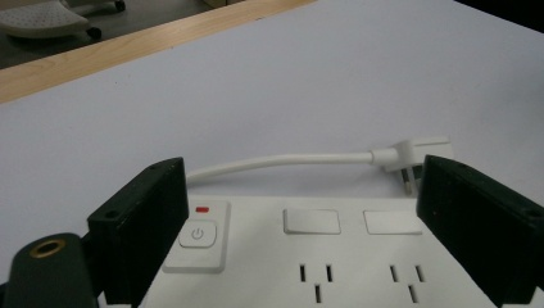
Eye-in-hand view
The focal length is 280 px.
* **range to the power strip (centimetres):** 13.2
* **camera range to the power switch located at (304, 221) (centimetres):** 14.7
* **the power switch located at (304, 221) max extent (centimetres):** 2.9
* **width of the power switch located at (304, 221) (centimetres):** 1.2
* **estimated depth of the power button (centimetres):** 13.9
